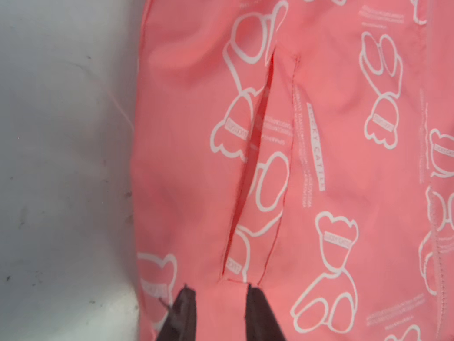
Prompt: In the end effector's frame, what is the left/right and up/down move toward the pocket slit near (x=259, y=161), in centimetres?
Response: Right by 1.4 centimetres, up by 2.0 centimetres.

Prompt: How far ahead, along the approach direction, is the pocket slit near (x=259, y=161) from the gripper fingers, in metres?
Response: 0.050 metres.

